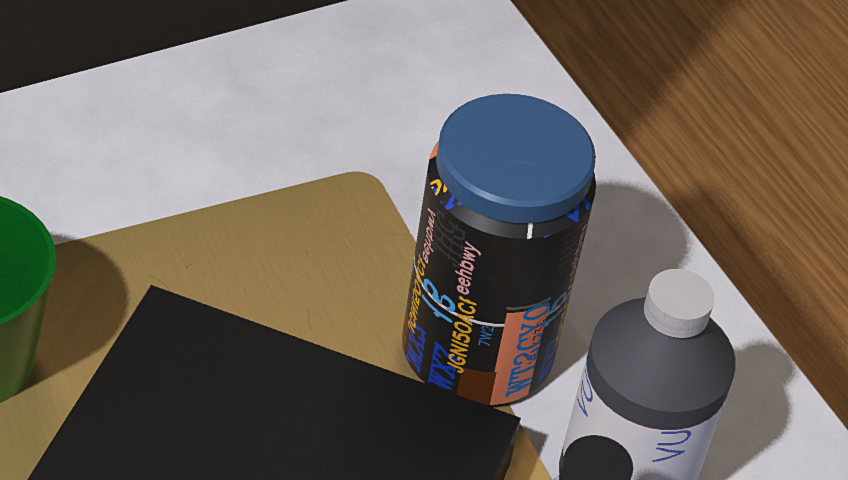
Distance between the jar at <498, 246> and pixel <105, 460> please
Roughly is fine.
Answer:
21 cm
Distance between pixel <317, 409> and the bottle at <657, 378> please
Roughly is fine.
Answer:
17 cm
Distance between pixel <719, 322> and pixel <646, 86> please
Roughly is fine.
Answer:
119 cm
Distance between pixel <701, 322> and pixel <104, 477> please
Roughly is fine.
Answer:
28 cm
